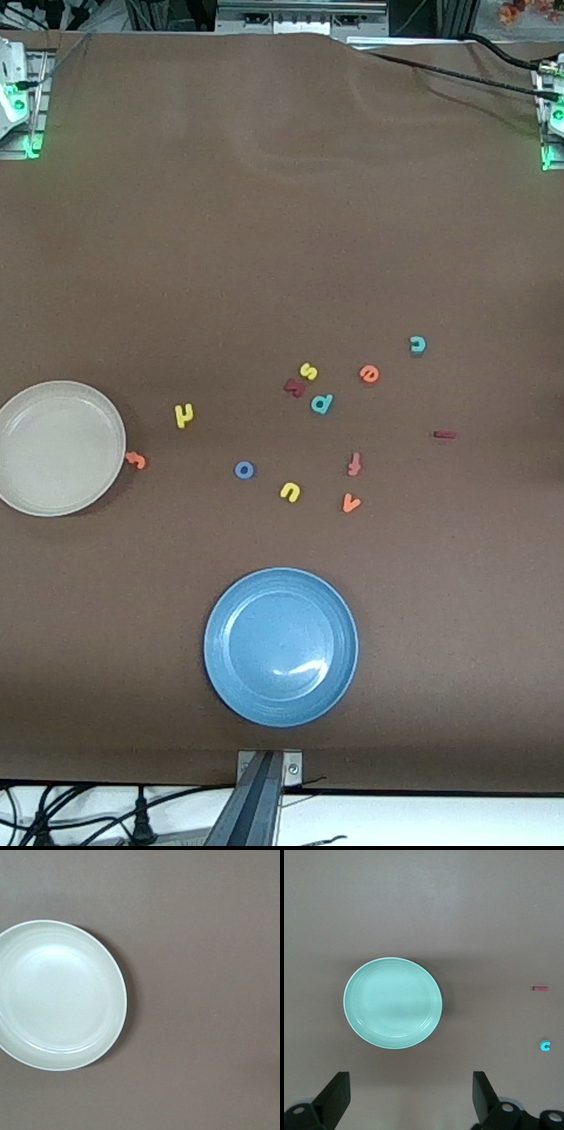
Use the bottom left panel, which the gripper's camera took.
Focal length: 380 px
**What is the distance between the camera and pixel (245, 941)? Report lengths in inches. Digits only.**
18.9

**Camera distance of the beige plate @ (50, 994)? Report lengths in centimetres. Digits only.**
54.2

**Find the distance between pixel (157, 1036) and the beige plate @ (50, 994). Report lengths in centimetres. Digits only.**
15.4

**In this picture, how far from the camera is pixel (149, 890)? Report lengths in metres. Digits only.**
0.496

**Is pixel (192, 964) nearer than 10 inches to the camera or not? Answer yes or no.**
no

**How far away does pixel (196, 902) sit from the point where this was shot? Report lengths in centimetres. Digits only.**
48.6

